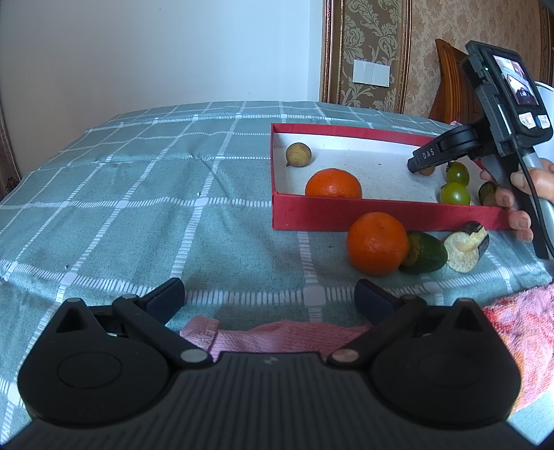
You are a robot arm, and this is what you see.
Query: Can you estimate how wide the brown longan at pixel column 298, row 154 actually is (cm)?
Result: Best guess: 3.0 cm.
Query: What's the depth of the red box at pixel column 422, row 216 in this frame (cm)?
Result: It's roughly 18.9 cm from the lens.
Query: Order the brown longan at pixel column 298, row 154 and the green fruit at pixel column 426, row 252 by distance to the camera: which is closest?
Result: The nearer one is the green fruit.
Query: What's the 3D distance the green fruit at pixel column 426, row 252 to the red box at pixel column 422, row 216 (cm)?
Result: That's roughly 4.8 cm.
